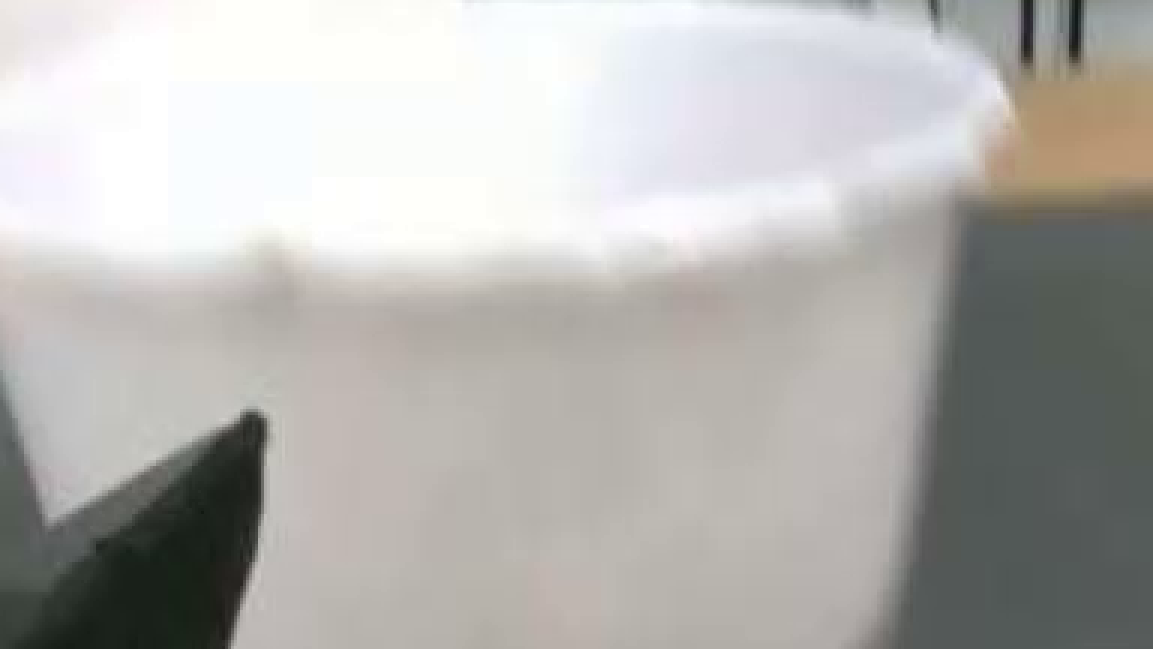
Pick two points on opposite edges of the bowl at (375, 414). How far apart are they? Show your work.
Real size ≈ 18.8 cm
Edge pixels: (21, 427), (936, 394)
Size in pixels = √((936 − 21)² + (427 − 394)²) = 916 px
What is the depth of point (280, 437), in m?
0.254
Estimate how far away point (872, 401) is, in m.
0.306
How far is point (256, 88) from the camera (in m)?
0.409
